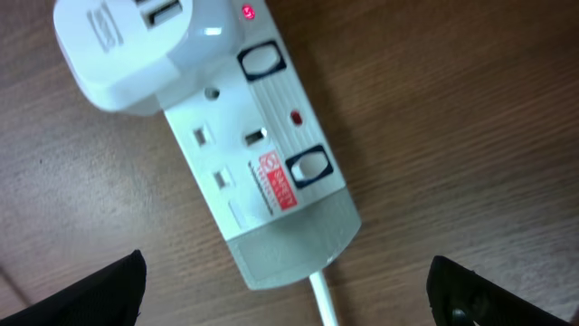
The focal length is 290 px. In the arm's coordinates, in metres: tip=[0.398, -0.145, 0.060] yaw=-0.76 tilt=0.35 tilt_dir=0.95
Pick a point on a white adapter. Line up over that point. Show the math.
White adapter: at (185, 57)
Going straight down, the gripper lands at: (291, 226)
Error right in the picture ≈ -0.039 m
Error up in the picture ≈ 0.072 m
Picture right, in the arm's axes = (cos(yaw), sin(yaw)) = (cos(-0.76), sin(-0.76)) = (0.725, -0.689)
Picture up, in the arm's axes = (-sin(yaw), cos(yaw)) = (0.689, 0.725)
Move = error right × picture right + error up × picture up = -0.039 × (0.725, -0.689) + 0.072 × (0.689, 0.725) = (0.021, 0.079) m
Target = tip + move = (0.398, -0.145) + (0.021, 0.079) = (0.419, -0.066) m
Length of the move = √(0.021² + 0.079²) = 0.082 m
Lined up before moving (within 0.02 m)? 0.082 ≥ 0.02, so no
